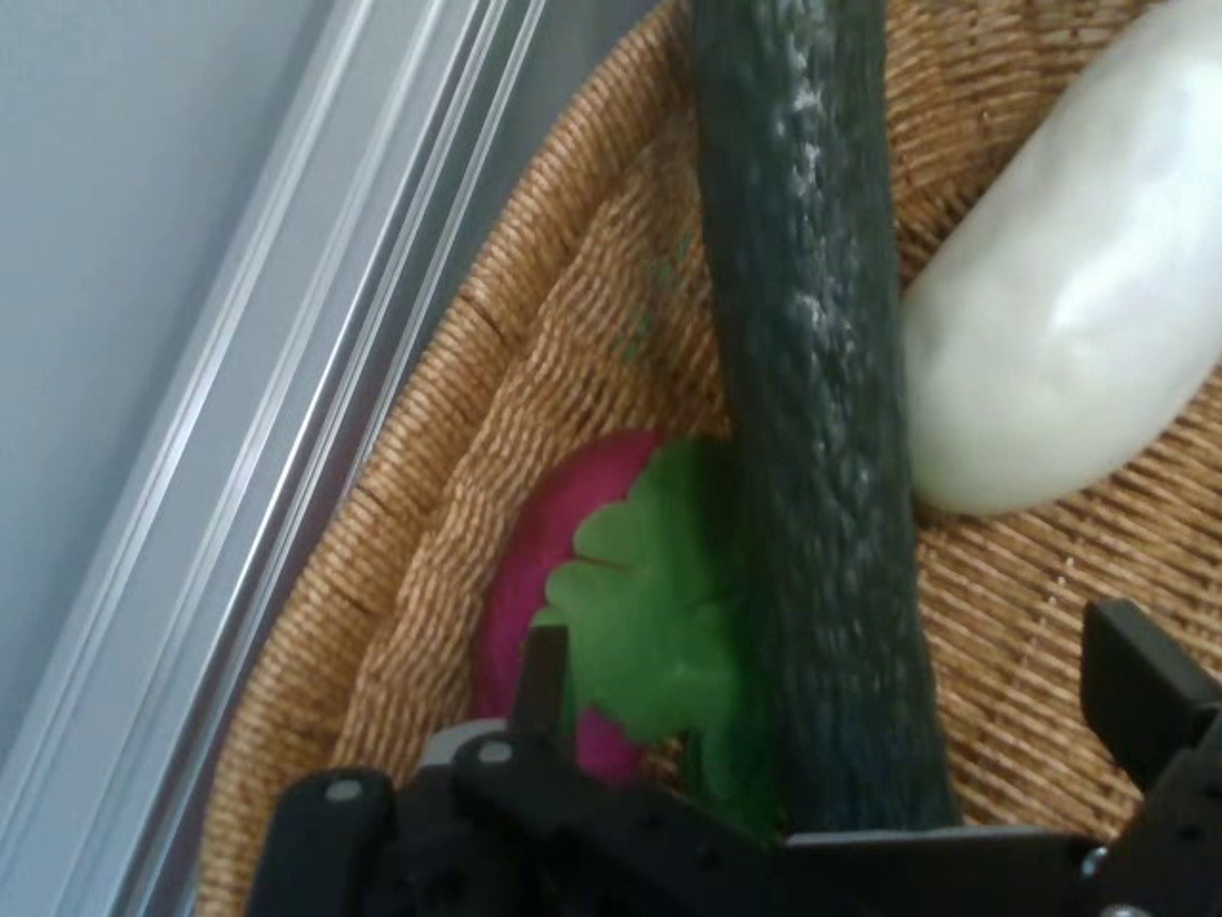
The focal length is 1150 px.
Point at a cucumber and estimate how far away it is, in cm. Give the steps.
Location: (791, 104)
Edges: (734, 421), (903, 406)
Apparent span = √((903 - 734)² + (421 - 406)²) = 170 px
Actual span ≈ 3.3 cm
Depth = focal length · actual span / apparent span = 1150 · 3.3 / 170 = 22.3 cm
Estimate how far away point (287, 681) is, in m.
0.237
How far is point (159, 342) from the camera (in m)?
0.426
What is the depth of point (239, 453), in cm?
40.3
